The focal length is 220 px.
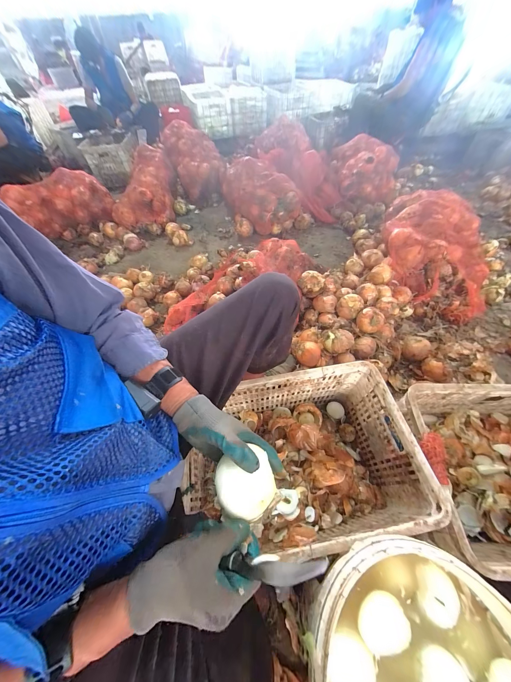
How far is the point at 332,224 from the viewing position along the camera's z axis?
55.56 inches

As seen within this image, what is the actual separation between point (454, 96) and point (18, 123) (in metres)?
2.84

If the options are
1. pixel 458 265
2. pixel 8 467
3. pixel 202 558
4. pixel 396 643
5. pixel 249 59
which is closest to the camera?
pixel 8 467

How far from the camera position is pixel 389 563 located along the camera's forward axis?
1.234 ft

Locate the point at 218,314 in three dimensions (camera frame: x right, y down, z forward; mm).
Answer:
(-76, -55, 465)

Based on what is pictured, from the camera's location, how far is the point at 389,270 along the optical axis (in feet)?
3.16

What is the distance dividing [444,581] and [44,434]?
0.61m

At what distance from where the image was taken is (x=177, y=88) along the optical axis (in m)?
1.85

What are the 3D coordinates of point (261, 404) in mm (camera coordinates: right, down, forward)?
(20, 208, 732)

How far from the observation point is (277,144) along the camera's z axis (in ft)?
4.92

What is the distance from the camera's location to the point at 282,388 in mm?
651

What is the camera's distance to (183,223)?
1.49 meters

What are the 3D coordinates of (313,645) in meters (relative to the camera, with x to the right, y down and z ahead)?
(0.081, 0.427, 0.315)

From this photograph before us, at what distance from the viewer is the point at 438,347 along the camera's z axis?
912 millimetres

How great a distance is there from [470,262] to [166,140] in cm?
201.7

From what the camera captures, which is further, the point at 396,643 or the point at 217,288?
the point at 217,288

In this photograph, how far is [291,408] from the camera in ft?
2.59

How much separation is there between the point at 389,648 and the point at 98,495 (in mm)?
465

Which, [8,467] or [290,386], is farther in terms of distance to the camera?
[290,386]

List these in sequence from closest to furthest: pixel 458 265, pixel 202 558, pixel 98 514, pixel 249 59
pixel 98 514 → pixel 202 558 → pixel 458 265 → pixel 249 59

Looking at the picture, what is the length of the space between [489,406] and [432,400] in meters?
0.18

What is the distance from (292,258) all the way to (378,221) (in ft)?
2.70

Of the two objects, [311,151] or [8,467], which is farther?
[311,151]
